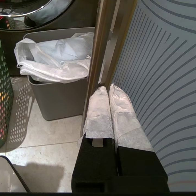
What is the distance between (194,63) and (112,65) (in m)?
0.249

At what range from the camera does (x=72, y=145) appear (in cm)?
74.5

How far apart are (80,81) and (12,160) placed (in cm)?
41.7

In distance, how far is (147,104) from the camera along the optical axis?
0.322 meters

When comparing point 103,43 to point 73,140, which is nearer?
point 103,43

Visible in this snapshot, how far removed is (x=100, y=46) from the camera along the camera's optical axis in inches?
11.67

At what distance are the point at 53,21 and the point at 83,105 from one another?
1.145 ft

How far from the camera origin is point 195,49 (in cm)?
20.7

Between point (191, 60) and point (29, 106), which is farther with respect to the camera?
point (29, 106)

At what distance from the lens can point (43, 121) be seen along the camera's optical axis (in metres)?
0.785

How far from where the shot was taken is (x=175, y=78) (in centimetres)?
24.5

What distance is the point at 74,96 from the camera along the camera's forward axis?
2.171ft

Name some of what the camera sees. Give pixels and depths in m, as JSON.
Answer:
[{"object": "sliding door", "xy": [191, 81], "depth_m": 0.220}]

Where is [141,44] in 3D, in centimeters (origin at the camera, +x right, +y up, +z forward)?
(7.7, 9.5, 31.4)

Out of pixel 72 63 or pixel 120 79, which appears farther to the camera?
pixel 72 63

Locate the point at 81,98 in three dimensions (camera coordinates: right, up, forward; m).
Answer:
(-0.068, -0.002, 0.691)

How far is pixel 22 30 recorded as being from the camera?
671 mm

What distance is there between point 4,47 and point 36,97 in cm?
29.5
